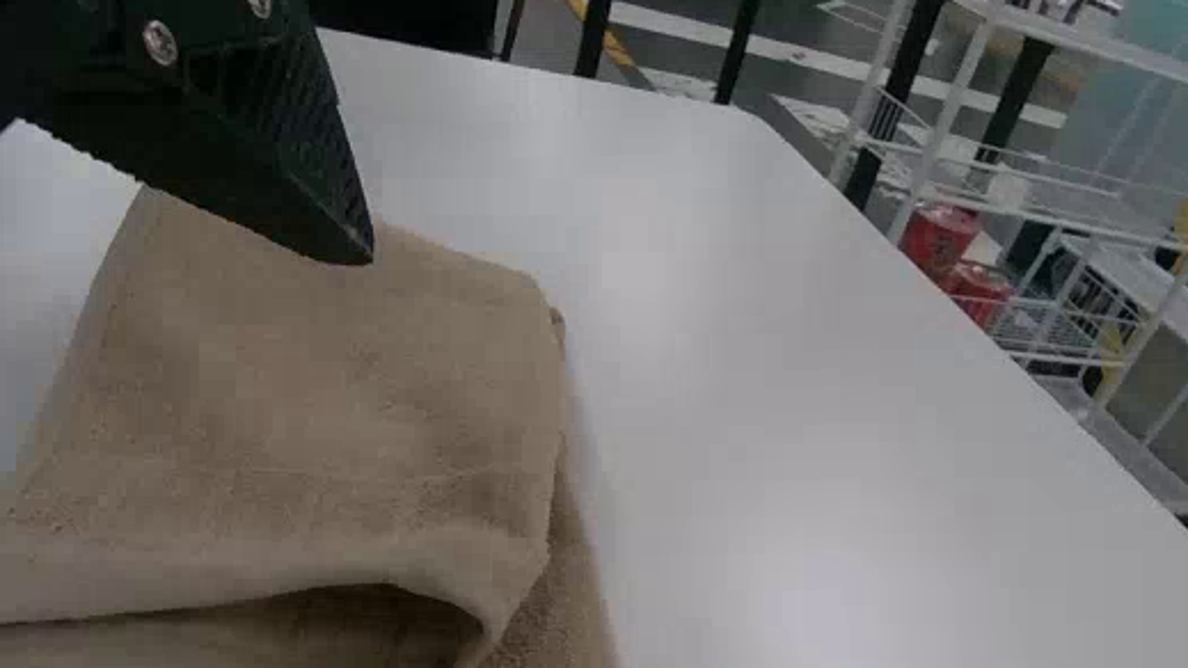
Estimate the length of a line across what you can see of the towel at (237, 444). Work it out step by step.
Actual size ≈ 17.0 cm
Edges: (32, 433), (555, 463)
Apparent size = √((555 − 32)² + (463 − 433)²) = 524 px
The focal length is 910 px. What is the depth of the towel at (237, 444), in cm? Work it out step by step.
Distance from the camera = focal length × actual size ÷ apparent size = 910 × 17.0 ÷ 524 = 29.5 cm
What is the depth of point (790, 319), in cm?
54.6
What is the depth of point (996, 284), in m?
1.733
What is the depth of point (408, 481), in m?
0.299
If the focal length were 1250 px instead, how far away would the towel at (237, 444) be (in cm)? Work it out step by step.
Distance from the camera = focal length × actual size ÷ apparent size = 1250 × 17.0 ÷ 524 = 40.6 cm
